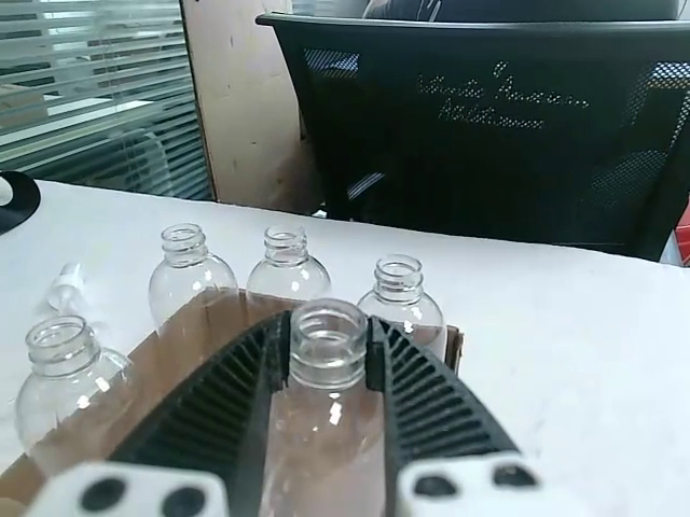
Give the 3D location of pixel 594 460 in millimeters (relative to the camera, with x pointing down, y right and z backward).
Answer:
(106, 125, -256)

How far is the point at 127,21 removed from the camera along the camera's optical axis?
1056 millimetres

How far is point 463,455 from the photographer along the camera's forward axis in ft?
0.28

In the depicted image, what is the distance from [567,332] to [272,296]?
0.22 m

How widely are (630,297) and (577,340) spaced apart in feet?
0.26

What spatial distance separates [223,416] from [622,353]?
31.1 cm

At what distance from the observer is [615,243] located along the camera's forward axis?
0.66 meters

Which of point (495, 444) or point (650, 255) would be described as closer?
point (495, 444)

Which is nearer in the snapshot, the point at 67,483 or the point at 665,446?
the point at 67,483

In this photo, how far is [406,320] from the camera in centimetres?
21.5

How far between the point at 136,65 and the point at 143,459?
3.976 feet

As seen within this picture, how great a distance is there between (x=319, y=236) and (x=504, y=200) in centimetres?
30.4

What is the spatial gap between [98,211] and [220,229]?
16.7cm

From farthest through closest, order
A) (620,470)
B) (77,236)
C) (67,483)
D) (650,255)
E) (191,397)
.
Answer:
(650,255) → (77,236) → (620,470) → (191,397) → (67,483)

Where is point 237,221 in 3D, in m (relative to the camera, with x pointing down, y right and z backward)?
(-0.042, -0.131, -0.543)

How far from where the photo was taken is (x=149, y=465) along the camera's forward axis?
0.260 feet

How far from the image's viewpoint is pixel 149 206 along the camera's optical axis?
1.907 ft

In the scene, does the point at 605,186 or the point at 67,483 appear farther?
the point at 605,186

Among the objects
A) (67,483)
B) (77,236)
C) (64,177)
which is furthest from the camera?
(64,177)

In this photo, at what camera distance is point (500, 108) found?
585mm

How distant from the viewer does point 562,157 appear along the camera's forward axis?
1.980ft

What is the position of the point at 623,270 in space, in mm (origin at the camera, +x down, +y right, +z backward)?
(10, 229, -417)

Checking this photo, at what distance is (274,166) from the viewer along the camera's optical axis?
5.502ft
